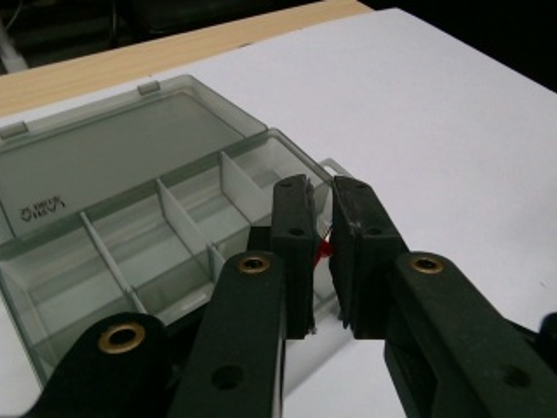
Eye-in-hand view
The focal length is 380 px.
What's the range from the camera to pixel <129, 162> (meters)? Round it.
About 0.29 m.

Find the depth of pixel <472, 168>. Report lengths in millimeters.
About 342 mm.

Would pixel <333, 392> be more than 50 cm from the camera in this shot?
No.

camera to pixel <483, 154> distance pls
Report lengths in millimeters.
About 355 mm.

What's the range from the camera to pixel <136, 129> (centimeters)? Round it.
About 32 cm.

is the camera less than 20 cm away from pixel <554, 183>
No.

